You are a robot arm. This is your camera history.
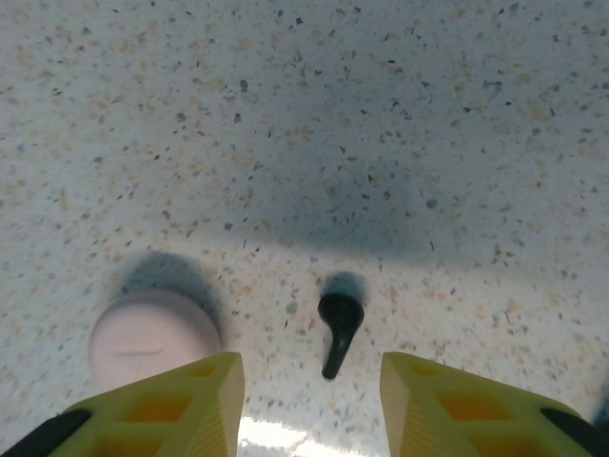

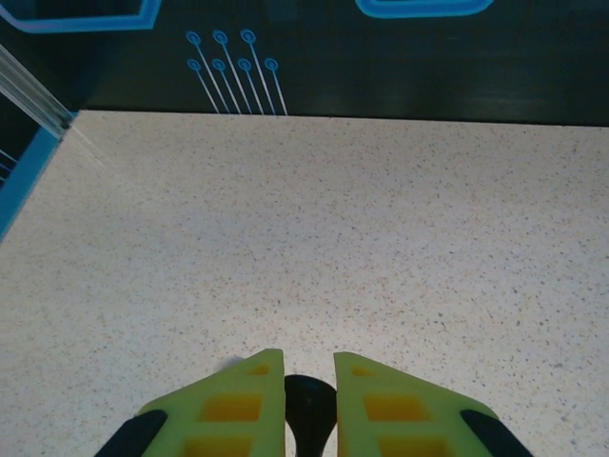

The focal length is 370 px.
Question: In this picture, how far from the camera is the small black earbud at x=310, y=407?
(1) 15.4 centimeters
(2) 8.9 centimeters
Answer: 2

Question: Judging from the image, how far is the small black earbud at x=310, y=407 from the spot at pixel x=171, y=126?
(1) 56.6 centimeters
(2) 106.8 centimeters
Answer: 1

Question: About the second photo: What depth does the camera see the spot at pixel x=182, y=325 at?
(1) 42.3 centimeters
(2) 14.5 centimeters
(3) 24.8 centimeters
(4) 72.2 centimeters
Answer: 1

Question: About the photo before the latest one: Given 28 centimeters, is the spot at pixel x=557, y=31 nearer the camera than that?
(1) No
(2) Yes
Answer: 2

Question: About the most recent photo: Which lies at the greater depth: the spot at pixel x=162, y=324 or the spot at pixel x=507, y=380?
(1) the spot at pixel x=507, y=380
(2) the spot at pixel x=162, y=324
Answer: 2

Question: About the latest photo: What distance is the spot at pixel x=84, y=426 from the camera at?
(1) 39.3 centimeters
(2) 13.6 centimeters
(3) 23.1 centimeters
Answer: 1

